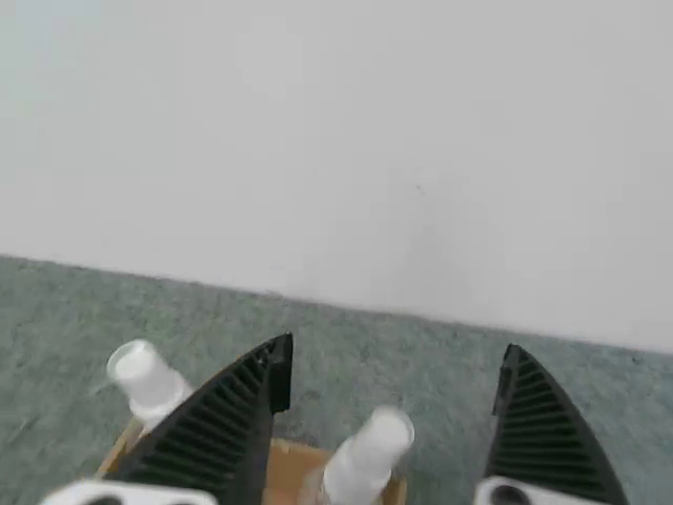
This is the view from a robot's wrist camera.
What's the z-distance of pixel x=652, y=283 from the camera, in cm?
Around 42.9 centimeters
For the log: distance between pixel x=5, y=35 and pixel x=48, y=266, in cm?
Around 23.0 centimeters
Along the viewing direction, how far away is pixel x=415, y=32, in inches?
Around 11.9 inches
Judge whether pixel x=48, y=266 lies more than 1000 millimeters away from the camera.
No
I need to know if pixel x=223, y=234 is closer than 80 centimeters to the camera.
Yes
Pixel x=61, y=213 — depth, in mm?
Around 443 millimeters
